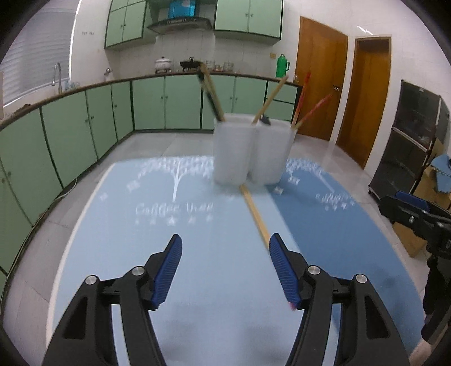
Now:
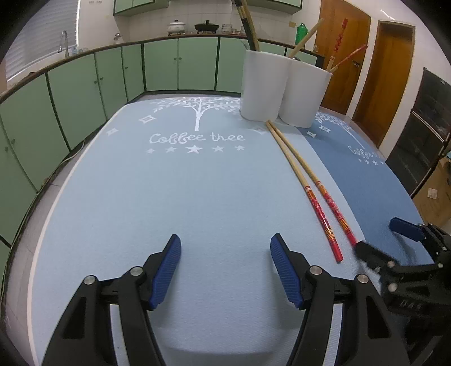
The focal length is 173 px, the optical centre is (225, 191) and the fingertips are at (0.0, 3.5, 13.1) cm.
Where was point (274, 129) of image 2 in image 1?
[244, 192]
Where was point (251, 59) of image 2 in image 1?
[219, 130]
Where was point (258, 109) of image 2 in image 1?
[228, 174]
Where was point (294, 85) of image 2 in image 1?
[259, 149]
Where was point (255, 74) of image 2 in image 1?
[222, 145]
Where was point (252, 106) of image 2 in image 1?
[223, 172]
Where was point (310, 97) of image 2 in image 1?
[276, 158]
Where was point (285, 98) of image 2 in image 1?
[253, 161]
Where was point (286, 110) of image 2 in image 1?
[255, 171]
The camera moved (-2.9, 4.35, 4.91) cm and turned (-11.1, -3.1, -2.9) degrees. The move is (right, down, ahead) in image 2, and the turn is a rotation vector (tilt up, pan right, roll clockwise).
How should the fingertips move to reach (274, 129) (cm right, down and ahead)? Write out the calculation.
Same point in image 1: (244, 192)
Lens distortion: too large to triangulate
Depth by eye: about 25.2 cm
Right of the camera: about 7.8 cm
Down from the camera: about -9.7 cm
From the fingertips = (right, down, depth) - fingertips = (7.8, -9.7, 25.2) - (0.0, 3.5, 13.1) = (7.8, -13.2, 12.1) cm
If I closed now, would that point be between the fingertips? no
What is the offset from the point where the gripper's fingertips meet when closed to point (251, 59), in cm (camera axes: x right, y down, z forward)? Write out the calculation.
Same point in image 1: (219, 130)
Lens distortion: too large to triangulate
Depth by eye: about 19.7 cm
Right of the camera: about 3.8 cm
Down from the camera: about -19.3 cm
From the fingertips = (right, down, depth) - fingertips = (3.8, -19.3, 19.7) - (0.0, 3.5, 13.1) = (3.8, -22.8, 6.6) cm
If I closed now, would that point be between the fingertips? no
